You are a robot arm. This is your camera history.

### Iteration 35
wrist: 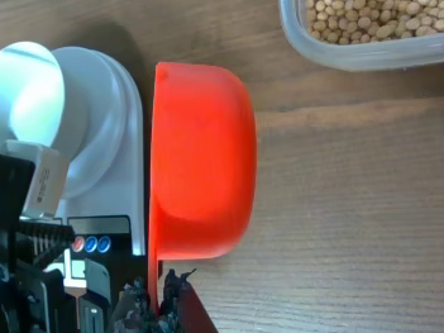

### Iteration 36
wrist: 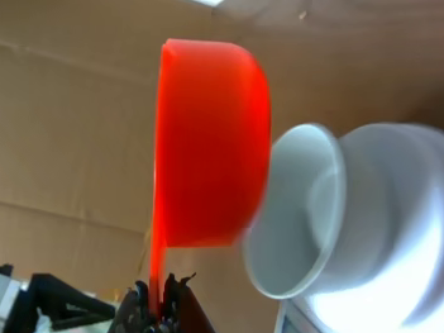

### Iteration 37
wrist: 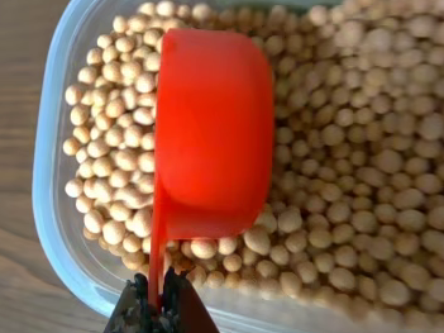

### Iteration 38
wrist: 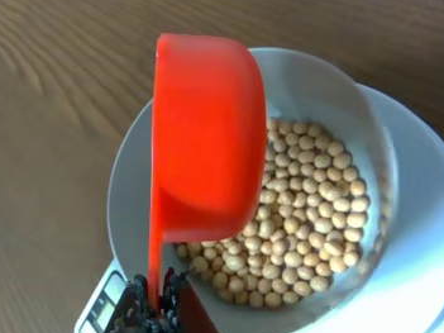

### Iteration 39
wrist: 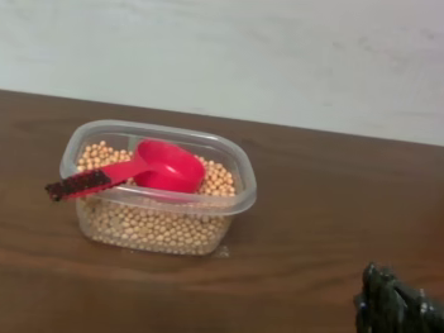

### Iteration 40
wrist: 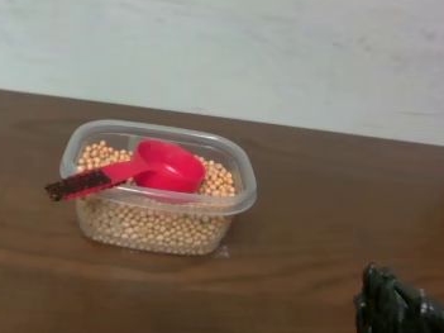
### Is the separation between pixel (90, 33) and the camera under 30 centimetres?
No.

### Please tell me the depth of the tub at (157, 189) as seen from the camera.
Roughly 29.8 centimetres.

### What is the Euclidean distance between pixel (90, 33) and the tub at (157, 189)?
Roughly 33.5 centimetres.

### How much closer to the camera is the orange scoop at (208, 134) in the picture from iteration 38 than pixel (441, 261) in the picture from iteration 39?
34.5 centimetres.

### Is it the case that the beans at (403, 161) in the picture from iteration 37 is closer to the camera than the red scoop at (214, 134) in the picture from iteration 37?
No.

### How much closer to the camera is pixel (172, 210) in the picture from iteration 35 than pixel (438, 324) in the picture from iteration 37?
2.0 centimetres.

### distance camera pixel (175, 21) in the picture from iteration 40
Roughly 55.0 centimetres.

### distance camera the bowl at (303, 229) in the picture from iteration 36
Roughly 34.2 centimetres.

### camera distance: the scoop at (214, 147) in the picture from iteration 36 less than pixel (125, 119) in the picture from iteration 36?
Yes.

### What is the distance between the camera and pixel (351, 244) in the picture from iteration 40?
Roughly 42.5 centimetres.

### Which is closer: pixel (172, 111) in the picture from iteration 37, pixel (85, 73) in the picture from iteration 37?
Pixel (172, 111) in the picture from iteration 37.

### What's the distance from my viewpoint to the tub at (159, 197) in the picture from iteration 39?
Roughly 29.5 centimetres.

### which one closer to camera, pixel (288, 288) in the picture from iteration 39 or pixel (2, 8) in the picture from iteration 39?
Pixel (288, 288) in the picture from iteration 39.

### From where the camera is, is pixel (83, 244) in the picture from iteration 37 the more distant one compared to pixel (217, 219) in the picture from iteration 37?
Yes.

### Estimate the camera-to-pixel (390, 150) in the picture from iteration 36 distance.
Roughly 28.0 centimetres.

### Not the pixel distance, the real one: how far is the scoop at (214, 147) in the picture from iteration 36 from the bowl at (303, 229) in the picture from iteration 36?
Roughly 26.3 centimetres.

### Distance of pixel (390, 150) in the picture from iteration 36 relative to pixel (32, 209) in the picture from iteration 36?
Roughly 92.6 centimetres.

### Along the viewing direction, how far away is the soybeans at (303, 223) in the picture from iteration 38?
Roughly 18.3 centimetres.

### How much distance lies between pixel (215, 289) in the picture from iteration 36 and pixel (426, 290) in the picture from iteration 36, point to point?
Roughly 37.8 centimetres.

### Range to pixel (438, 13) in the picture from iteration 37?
Roughly 11.9 centimetres.

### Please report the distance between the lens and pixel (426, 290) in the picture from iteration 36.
Roughly 24.1 centimetres.

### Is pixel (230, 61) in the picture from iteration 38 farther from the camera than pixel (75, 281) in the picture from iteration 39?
No.

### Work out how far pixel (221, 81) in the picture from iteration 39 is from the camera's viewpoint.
Roughly 60.6 centimetres.

